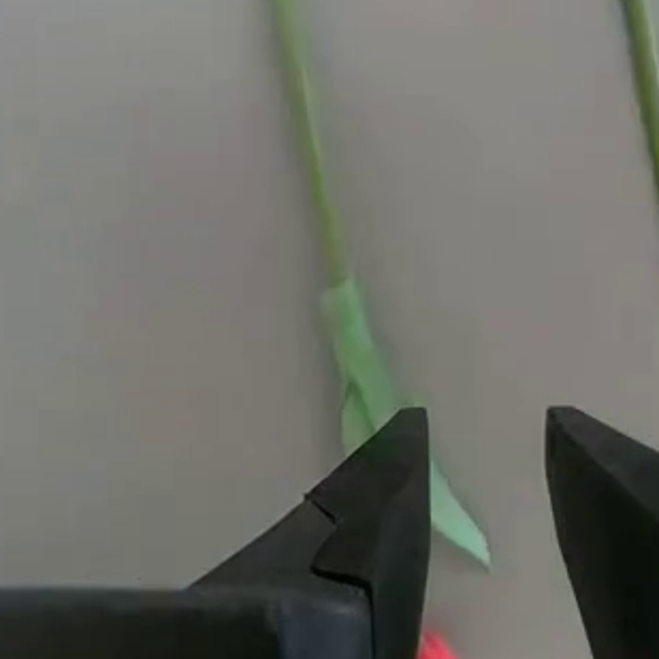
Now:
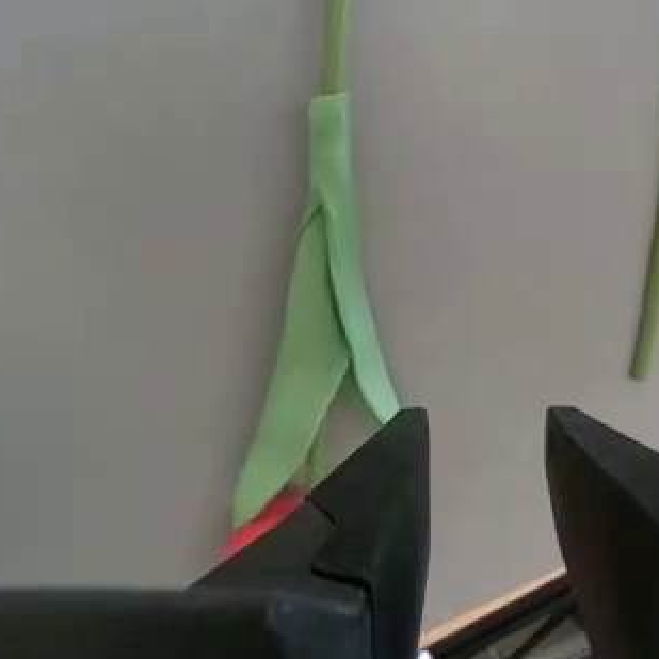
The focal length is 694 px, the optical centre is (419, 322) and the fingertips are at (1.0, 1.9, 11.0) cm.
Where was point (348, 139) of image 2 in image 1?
[363, 313]
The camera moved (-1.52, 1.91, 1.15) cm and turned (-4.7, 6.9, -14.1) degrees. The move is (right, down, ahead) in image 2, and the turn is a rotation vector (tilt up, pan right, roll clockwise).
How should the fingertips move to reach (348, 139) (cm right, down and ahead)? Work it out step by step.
Same point in image 1: (363, 313)
Lens distortion: small
With the camera's turn undone = (363, 313) rotated by (4.7, -6.9, 14.1) degrees = (289, 232)
Shift in y = 232 − 139 = 93 px
Pixels from centre = 232 − 322 = -90 px
Depth = (focal length × move down − pixels from centre × move ahead) ÷ shift = (694 × 1.91 − (-90) × 1.15) ÷ 93 = (1325.54 − (-103.5)) ÷ 93 = 1429.04 ÷ 93 = 15.4 cm
Right of the camera = (x − centre x) × depth ÷ focal length = (348 − 419) × 15.4 ÷ 694 = -1.6 cm
Down from the camera = (y − centre y) × depth ÷ focal length = (139 − 322) × 15.4 ÷ 694 = -4.1 cm
From the fingertips = (right, down, depth) − fingertips = (-1.6, -4.1, 15.4) − (1.0, 1.9, 11.0) = (-2.6, -6.0, 4.4) cm
Would the fingertips close on that exact spot? no
